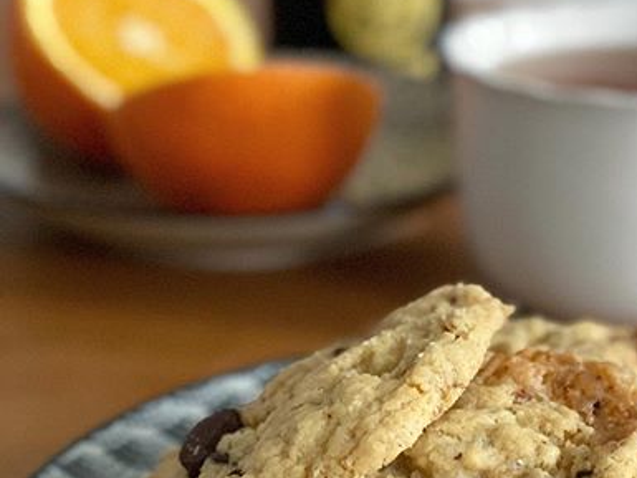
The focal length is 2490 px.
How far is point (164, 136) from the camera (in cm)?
67.5
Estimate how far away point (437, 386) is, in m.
0.49
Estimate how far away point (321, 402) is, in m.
0.50
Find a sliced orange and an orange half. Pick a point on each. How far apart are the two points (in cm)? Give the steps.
Sliced orange: pixel (247, 136), depth: about 67.3 cm
Orange half: pixel (118, 32), depth: about 74.1 cm
Gap in the image plane: about 5.8 cm
Depth gap = 74.1 - 67.3 = 6.8 cm
Straight-line distance = sqrt(gap in the image plane^2 + depth gap^2) = sqrt(5.8^2 + 6.8^2) = 8.9 cm
